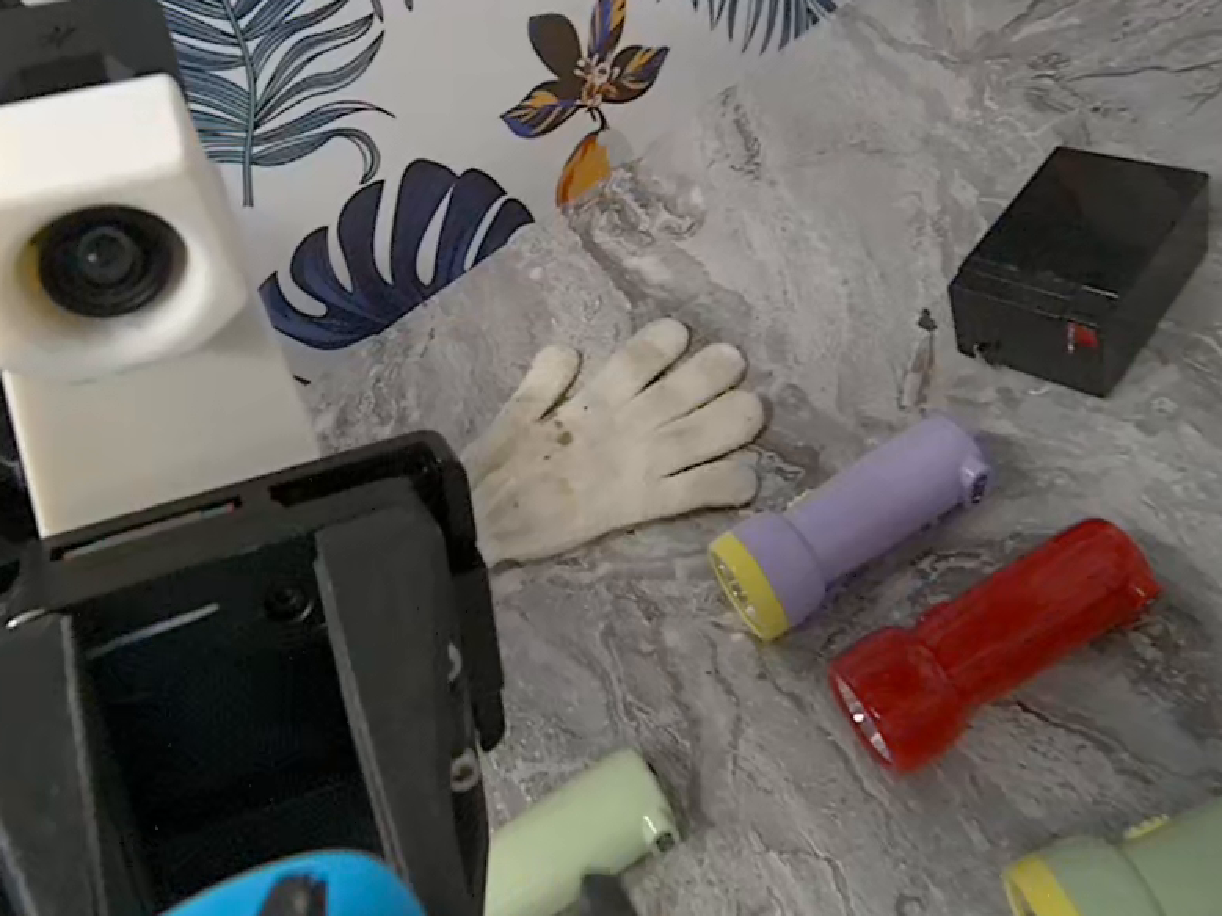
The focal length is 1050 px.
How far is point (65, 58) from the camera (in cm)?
14.8
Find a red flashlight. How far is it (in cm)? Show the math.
Location: (916, 676)
Endpoints: (855, 727), (1133, 542)
Apparent span = sqrt((1133 - 855)^2 + (727 - 542)^2) = 334 px
Actual span: about 12.4 cm
Distance = focal length * actual span / apparent span = 1050 * 12.4 / 334 = 39.0 cm
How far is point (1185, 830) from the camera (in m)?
0.329
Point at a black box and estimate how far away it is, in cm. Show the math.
Location: (1084, 258)
Endpoints: (1012, 366), (1146, 163)
Apparent span = sqrt((1146 - 1012)^2 + (366 - 163)^2) = 243 px
Actual span: about 10.8 cm
Distance = focal length * actual span / apparent span = 1050 * 10.8 / 243 = 46.7 cm
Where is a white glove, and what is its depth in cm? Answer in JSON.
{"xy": [603, 460], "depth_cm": 57.3}
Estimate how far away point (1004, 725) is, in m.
0.404
